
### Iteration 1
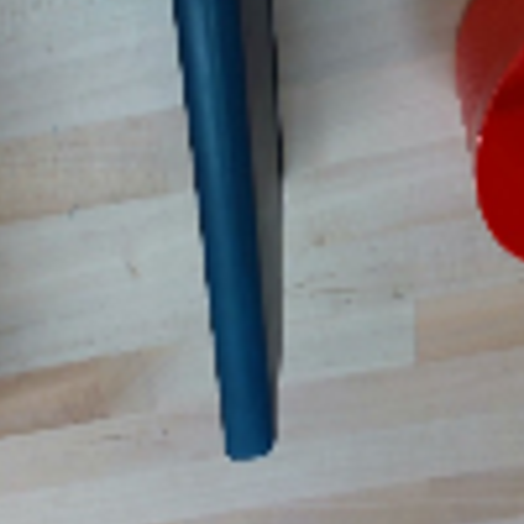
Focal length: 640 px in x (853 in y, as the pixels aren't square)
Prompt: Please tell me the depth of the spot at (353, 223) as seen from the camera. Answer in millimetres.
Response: 354

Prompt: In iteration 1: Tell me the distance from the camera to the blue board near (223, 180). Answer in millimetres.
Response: 167

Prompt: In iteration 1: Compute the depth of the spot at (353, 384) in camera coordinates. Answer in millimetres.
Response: 394


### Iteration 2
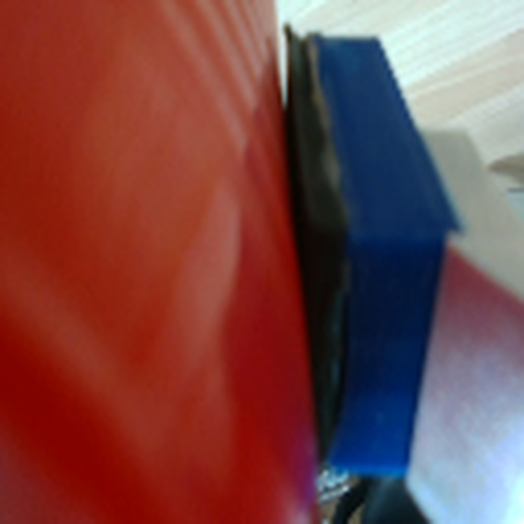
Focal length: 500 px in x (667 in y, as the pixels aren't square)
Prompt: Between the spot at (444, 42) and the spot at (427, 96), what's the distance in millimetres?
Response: 30

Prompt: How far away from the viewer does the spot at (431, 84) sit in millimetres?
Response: 359

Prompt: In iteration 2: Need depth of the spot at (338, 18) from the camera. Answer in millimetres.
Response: 335

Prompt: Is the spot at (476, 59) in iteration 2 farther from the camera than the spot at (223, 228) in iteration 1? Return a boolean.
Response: true

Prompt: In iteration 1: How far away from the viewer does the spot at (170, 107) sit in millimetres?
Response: 332

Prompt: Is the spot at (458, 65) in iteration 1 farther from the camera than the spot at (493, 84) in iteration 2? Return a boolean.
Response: false

